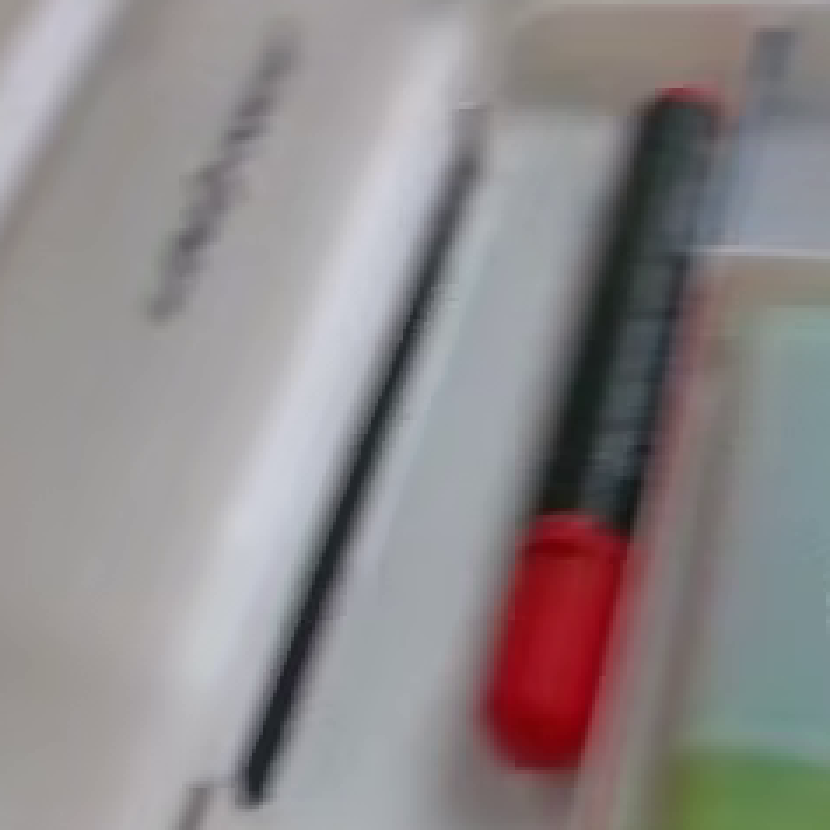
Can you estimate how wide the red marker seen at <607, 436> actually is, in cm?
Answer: 1.6
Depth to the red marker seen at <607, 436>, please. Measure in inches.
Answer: 8.5
